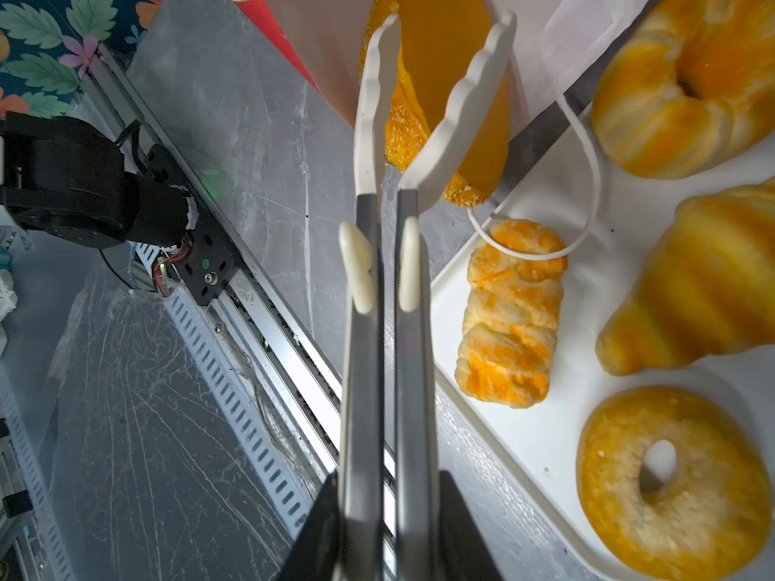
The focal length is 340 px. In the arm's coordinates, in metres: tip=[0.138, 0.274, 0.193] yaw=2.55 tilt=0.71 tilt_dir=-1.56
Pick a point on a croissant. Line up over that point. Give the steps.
Croissant: at (744, 280)
Spot straight below the gripper: (476, 400)
Offset right in the picture: about 0.129 m
Offset up in the picture: about 0.064 m
Picture right, in the arm's axes = (cos(yaw), sin(yaw)) = (cos(2.55), sin(2.55)) = (-0.830, 0.558)
Picture up, in the arm's axes = (-sin(yaw), cos(yaw)) = (-0.558, -0.830)
Move = offset right * picture right + offset up * picture up = 0.129 * (-0.830, 0.558) + 0.064 * (-0.558, -0.830) = (-0.143, 0.019) m
New position = tip + move = (0.138, 0.274) + (-0.143, 0.019) = (-0.005, 0.293) m
Length of the move = sqrt((-0.143)^2 + 0.019^2) = 0.144 m
Lined up before the move (within 0.02 m)? 0.144 >= 0.02, so no
